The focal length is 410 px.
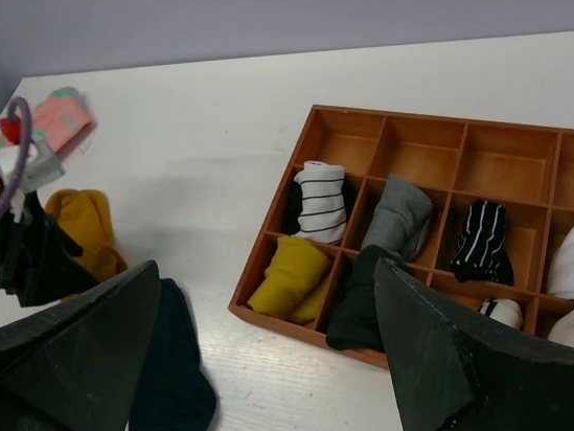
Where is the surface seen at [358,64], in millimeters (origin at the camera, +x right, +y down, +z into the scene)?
(98, -209, 571)

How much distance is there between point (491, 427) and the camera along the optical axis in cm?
6.6

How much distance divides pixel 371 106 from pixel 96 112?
0.455 metres

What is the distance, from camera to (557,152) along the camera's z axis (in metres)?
0.391

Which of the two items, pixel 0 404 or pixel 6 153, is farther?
pixel 6 153

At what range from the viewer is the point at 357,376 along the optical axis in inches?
15.12

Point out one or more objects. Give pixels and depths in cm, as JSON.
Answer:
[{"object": "navy sock", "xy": [171, 369], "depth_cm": 42.2}, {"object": "mustard sock", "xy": [83, 223], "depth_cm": 55.3}]

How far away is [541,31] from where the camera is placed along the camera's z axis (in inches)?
20.28

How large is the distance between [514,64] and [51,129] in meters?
0.672

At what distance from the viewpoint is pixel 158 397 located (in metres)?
0.413

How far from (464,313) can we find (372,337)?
0.886 ft

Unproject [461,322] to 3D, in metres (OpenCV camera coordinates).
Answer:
(0.038, 0.023, 0.089)

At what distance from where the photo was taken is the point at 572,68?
47.8 centimetres

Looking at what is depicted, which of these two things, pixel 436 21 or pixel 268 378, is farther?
pixel 436 21

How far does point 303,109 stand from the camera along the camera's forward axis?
559 mm

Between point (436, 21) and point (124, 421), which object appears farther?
point (436, 21)

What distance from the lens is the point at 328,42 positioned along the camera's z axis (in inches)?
23.27

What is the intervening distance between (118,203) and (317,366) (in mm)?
356
